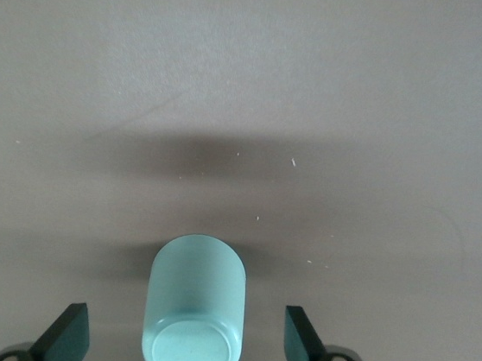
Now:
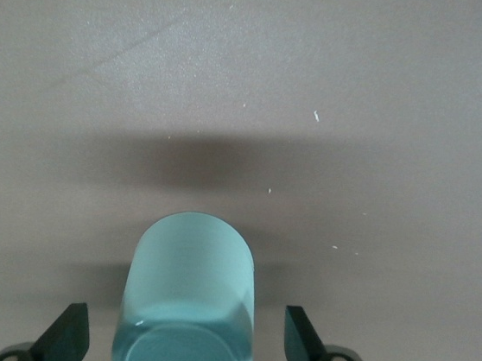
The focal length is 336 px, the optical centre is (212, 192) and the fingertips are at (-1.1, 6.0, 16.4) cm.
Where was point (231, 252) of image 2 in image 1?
[228, 268]
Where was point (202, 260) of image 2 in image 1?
[206, 275]
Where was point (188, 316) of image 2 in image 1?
[197, 316]
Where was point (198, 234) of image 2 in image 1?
[203, 254]
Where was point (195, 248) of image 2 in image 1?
[201, 266]
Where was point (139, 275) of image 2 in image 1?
[158, 287]
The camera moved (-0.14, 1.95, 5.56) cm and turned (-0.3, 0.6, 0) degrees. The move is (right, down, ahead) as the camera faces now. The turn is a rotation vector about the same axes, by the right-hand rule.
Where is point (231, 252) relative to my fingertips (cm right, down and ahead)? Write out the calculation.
In image 1: (228, 268)
Lens distortion: small
With the camera's turn undone = (228, 268) rotated by (0.3, -0.6, 0) degrees = (224, 266)
Shift in y = 266 - 252 = 14 px
Pixels from centre = 266 - 192 = 74 px
Depth = (focal length * move down - pixels from centre * move ahead) / shift = (336 * 1.95 - 74 * 5.56) / 14 = (655.2 - 411.44) / 14 = 243.76 / 14 = 17.4 cm
Right of the camera = (x - centre x) * depth / focal length = (231 - 212) * 17.4 / 336 = 1.0 cm
Down from the camera = (y - centre y) * depth / focal length = (252 - 192) * 17.4 / 336 = 3.1 cm
Offset = (right, down, depth) - fingertips = (1.0, 3.1, 17.4) - (-1.1, 6.0, 16.4) = (2.1, -2.9, 1.0) cm
Between the fingers? no
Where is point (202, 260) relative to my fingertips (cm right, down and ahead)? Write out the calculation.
In image 1: (206, 275)
Lens distortion: small
With the camera's turn undone = (206, 275) rotated by (0.3, -0.6, 0) degrees = (202, 273)
Shift in y = 273 - 260 = 13 px
Pixels from centre = 273 - 192 = 81 px
Depth = (focal length * move down - pixels from centre * move ahead) / shift = (336 * 1.95 - 81 * 5.56) / 13 = (655.2 - 450.36) / 13 = 204.84 / 13 = 15.8 cm
Right of the camera = (x - centre x) * depth / focal length = (202 - 212) * 15.8 / 336 = -0.5 cm
Down from the camera = (y - centre y) * depth / focal length = (260 - 192) * 15.8 / 336 = 3.2 cm
Offset = (right, down, depth) - fingertips = (-0.5, 3.2, 15.8) - (-1.1, 6.0, 16.4) = (0.6, -2.8, -0.6) cm
Between the fingers? no
